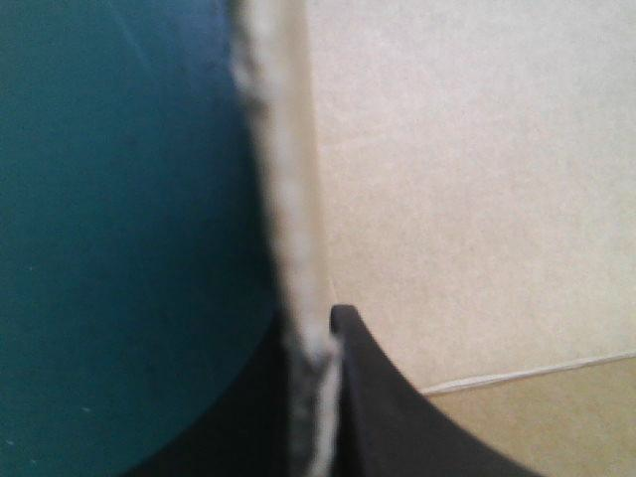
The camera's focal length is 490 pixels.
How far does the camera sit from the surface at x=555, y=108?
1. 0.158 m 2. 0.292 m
1. 0.158 m
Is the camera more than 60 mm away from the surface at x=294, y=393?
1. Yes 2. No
1. Yes
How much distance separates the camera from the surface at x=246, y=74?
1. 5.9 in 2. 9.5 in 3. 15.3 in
1. 5.9 in
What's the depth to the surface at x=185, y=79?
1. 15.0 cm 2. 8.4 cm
1. 15.0 cm
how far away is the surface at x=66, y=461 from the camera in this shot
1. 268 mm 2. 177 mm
2. 177 mm
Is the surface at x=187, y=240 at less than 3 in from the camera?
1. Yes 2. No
2. No
